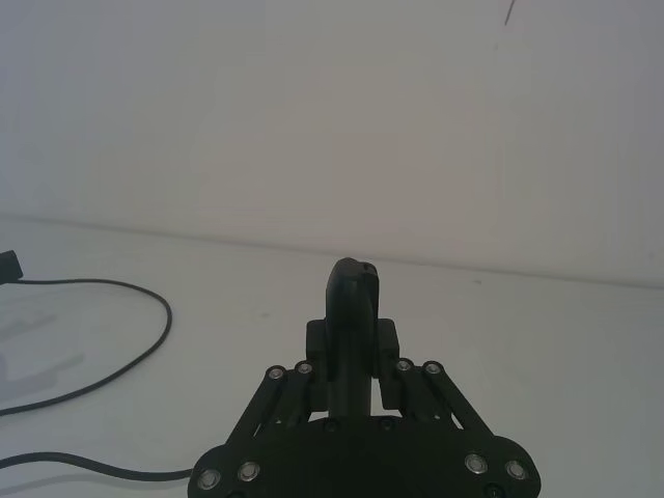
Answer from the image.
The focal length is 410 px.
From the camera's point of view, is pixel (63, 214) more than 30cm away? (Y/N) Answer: Y.
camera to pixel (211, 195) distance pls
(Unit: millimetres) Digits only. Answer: 577
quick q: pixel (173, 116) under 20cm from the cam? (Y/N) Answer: N.
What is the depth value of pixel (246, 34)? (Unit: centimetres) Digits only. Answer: 47.6
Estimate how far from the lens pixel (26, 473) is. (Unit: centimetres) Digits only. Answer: 26.7
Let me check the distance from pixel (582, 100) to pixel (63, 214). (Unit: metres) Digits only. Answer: 0.732
